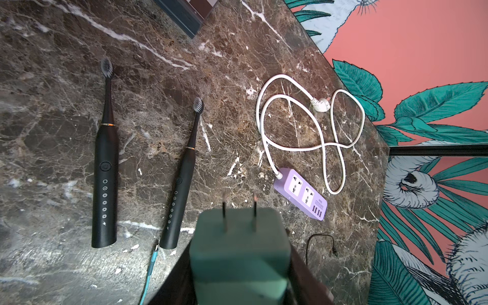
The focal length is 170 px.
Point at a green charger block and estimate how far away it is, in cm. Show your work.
Location: (239, 258)
Endpoints: (189, 256), (290, 256)
Size in the image = 290 - 189 = 101 px
Real size ≈ 3.9 cm
Depth = focal length · real size / size in the image = 170 · 3.9 / 101 = 6.6 cm
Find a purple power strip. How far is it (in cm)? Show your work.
Location: (292, 185)
Endpoints: (293, 203), (309, 184)
Size in the image = √((309 - 293)² + (203 - 184)²) = 25 px
Real size ≈ 5.6 cm
Depth = focal length · real size / size in the image = 170 · 5.6 / 25 = 38.1 cm
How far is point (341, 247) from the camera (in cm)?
51.4
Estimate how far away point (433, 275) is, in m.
0.557
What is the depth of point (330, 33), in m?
0.470
